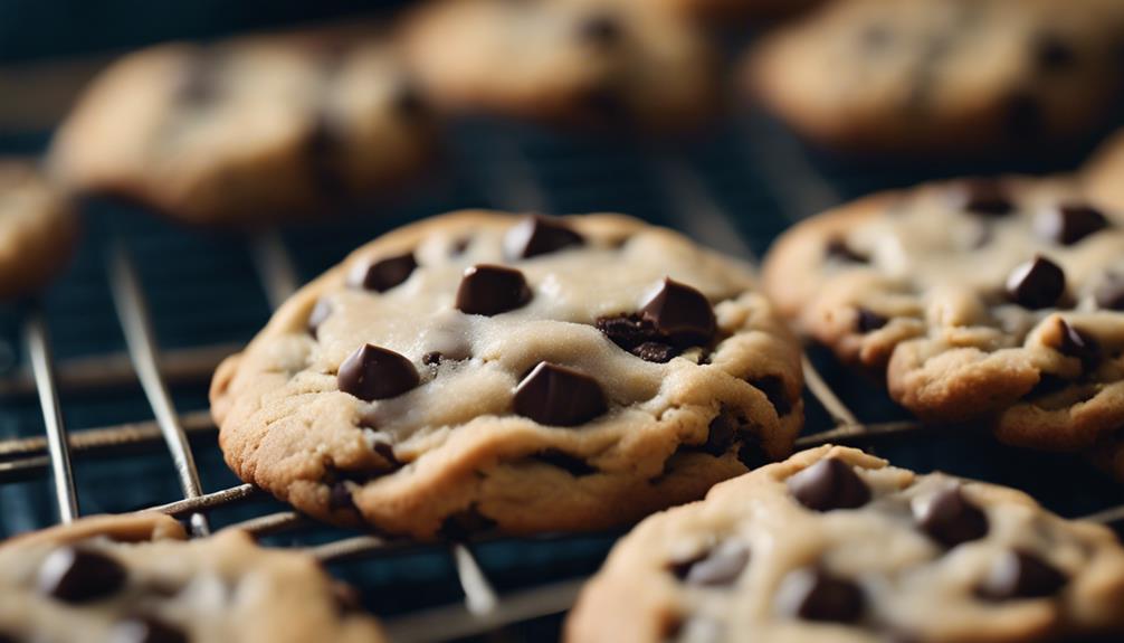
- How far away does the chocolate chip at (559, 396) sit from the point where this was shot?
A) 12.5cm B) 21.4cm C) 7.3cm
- B) 21.4cm
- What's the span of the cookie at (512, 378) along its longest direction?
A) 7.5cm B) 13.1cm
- A) 7.5cm
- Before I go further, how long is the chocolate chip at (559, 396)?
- 1.1cm.
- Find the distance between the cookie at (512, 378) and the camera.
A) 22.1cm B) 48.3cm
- A) 22.1cm
